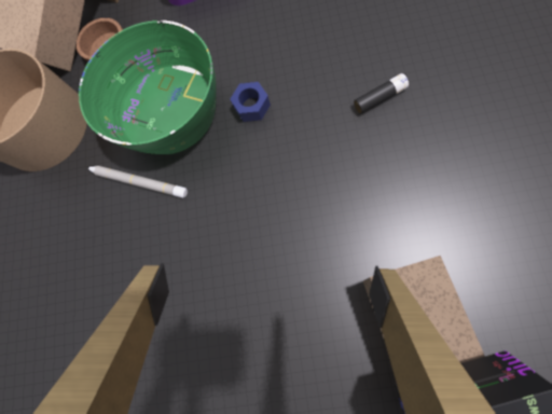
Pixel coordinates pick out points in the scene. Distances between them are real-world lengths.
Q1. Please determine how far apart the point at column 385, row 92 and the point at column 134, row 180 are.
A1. 25.1 cm.

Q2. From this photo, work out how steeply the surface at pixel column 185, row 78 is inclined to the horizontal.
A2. 0°.

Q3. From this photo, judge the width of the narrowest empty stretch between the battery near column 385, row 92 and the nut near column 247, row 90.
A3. 8.1 cm.

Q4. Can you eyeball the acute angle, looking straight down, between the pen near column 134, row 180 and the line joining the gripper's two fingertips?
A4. 16°.

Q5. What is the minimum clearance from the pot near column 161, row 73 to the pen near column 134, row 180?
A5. 2.4 cm.

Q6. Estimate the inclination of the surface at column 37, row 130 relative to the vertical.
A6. 0°.

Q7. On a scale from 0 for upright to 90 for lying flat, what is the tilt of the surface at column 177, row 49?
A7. 16°.

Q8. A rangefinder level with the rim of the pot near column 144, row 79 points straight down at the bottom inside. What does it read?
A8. 4.8 cm.

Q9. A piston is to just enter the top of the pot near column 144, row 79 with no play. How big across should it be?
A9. 12.4 cm.

